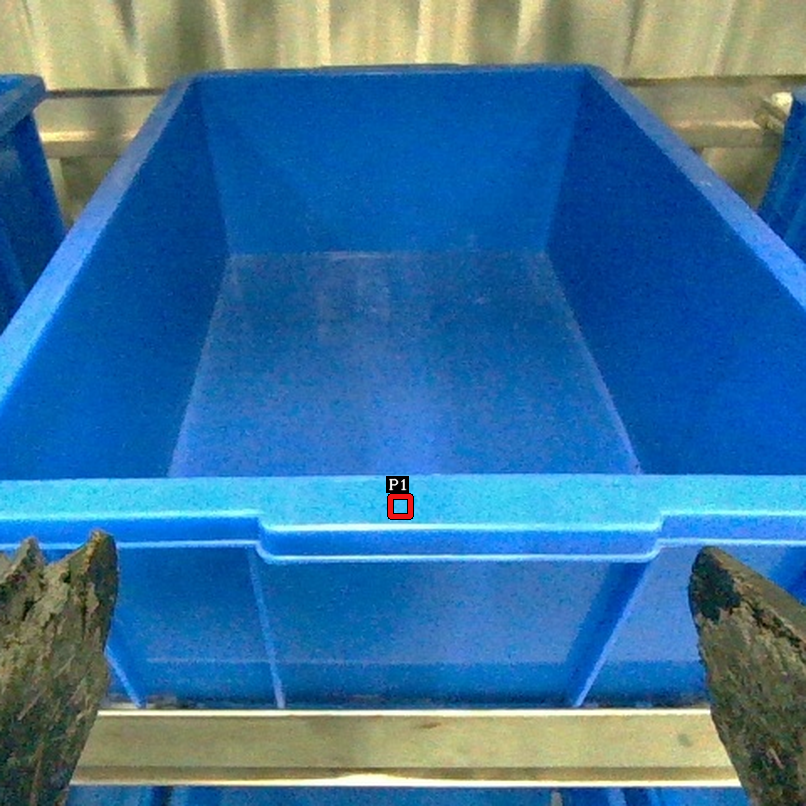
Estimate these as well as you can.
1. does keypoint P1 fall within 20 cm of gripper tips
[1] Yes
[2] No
1
